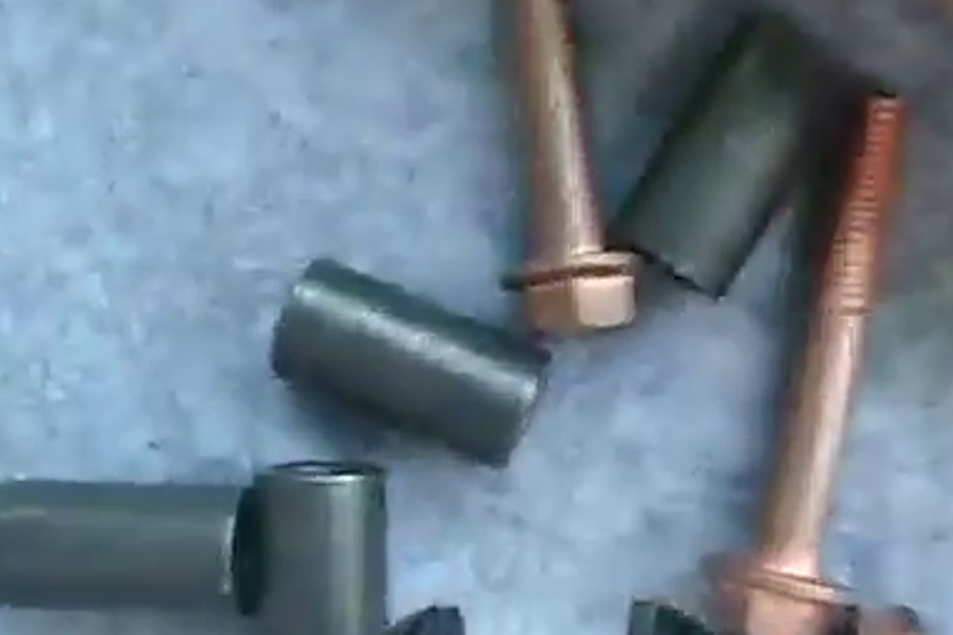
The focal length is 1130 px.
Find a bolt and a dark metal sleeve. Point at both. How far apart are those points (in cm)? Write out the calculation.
Bolt: at (775, 596), depth ≈ 14.8 cm
Dark metal sleeve: at (441, 374), depth ≈ 14.7 cm
Difference across the image ≈ 5.2 cm
Depth difference = 14.8 − 14.7 = 0.1 cm
Total distance = √(difference across the image² + depth difference²) = √(5.2² + 0.1²) = 5.2 cm
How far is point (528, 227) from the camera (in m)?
0.16
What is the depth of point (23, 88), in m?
0.17
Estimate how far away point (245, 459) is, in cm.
16.6
